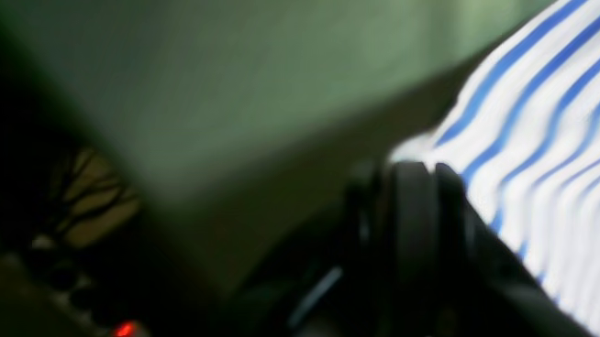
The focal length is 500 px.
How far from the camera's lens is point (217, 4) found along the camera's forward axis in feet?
0.608

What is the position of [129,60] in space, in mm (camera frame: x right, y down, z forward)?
(-52, -33, 177)

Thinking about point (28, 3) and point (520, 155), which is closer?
point (28, 3)

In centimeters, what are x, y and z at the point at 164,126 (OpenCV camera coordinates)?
(-4.4, -1.3, 18.0)

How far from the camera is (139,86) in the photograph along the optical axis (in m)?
0.178

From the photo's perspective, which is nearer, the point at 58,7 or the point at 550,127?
the point at 58,7

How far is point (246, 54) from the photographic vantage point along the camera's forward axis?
7.43 inches

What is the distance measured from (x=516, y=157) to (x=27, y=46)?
0.190 meters

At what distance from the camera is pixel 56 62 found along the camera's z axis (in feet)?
0.558

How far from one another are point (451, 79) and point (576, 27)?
0.080 meters

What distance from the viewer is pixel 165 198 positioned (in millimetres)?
180

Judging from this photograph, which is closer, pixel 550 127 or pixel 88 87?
pixel 88 87

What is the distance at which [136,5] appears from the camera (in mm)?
177

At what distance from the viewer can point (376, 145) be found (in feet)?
0.672

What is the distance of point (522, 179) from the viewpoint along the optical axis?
22.5cm

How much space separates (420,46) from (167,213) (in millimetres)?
121

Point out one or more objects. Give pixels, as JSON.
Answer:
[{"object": "small red light", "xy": [125, 333]}]

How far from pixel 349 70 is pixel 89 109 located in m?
0.091
